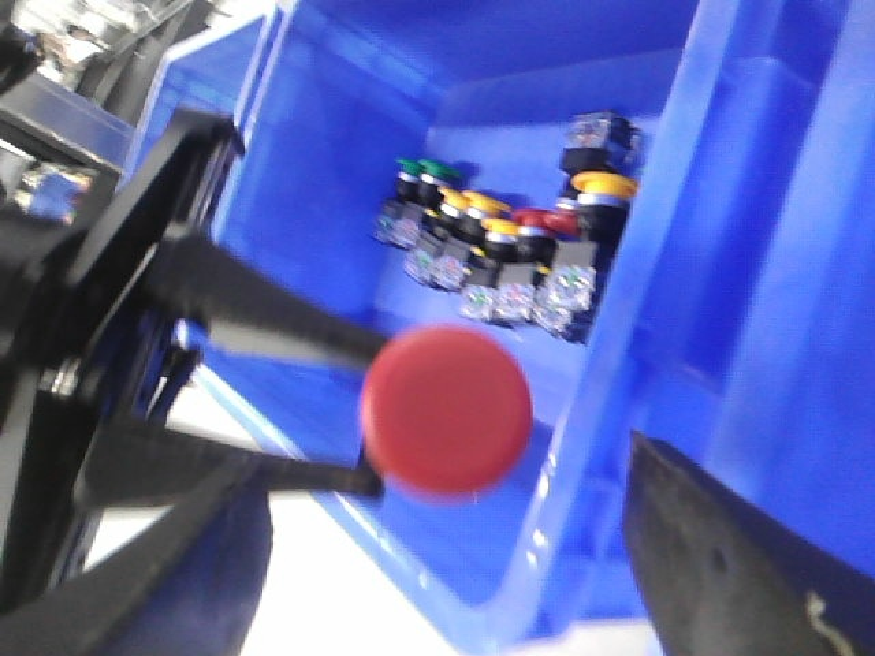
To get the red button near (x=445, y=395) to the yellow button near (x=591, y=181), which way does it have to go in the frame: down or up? Up.
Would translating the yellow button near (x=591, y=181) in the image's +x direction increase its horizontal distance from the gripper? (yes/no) Yes.
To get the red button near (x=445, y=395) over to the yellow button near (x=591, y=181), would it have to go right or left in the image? Right.
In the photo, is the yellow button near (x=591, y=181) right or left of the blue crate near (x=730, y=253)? Left.
